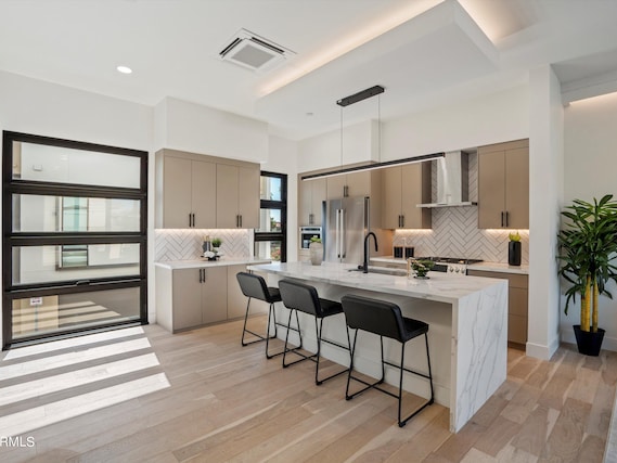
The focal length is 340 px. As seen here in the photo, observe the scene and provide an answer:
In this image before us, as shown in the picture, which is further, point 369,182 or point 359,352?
point 369,182

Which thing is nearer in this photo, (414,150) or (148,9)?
(148,9)

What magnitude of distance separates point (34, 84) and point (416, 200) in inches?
198

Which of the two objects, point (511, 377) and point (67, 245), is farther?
point (67, 245)

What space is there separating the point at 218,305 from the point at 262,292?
163 cm

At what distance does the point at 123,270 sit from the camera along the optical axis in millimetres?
4744

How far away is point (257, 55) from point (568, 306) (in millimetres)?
4469

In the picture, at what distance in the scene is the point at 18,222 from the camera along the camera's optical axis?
397cm

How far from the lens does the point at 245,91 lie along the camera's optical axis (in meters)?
4.36

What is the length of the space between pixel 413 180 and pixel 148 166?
386cm

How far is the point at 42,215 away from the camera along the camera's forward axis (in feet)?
13.5

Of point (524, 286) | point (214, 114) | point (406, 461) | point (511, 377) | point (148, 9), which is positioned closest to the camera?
point (406, 461)

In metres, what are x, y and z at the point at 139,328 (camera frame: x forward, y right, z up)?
(4.68, -2.31, -1.32)

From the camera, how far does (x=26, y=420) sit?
8.00ft

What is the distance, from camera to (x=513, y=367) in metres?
3.42

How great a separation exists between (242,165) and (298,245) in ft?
6.29

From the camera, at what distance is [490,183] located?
435 centimetres

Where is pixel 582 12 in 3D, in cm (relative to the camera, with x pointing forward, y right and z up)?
(273, 215, 172)

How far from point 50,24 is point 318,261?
3264 millimetres

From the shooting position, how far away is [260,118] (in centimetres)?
527

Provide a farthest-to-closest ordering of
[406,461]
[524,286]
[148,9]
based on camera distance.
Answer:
1. [524,286]
2. [148,9]
3. [406,461]

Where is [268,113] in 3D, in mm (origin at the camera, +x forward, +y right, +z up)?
(4617, -540, 1586)

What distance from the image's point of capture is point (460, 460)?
2.07 metres
